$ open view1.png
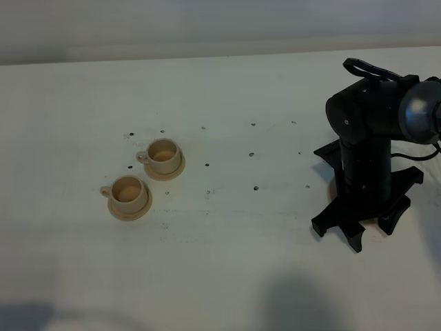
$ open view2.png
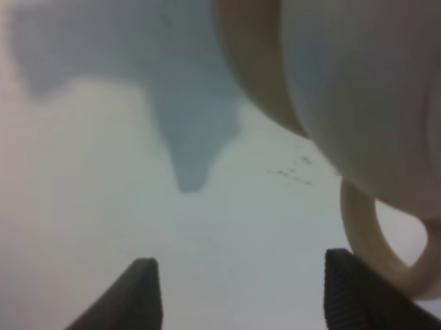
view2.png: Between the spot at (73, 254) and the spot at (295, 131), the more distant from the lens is the spot at (73, 254).
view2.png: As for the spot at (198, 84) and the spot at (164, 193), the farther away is the spot at (164, 193).
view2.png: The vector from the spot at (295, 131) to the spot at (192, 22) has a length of 49 millimetres.
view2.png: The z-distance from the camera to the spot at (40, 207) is 153 millimetres.
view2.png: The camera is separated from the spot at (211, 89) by 123 millimetres.
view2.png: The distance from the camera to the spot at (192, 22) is 109 millimetres.
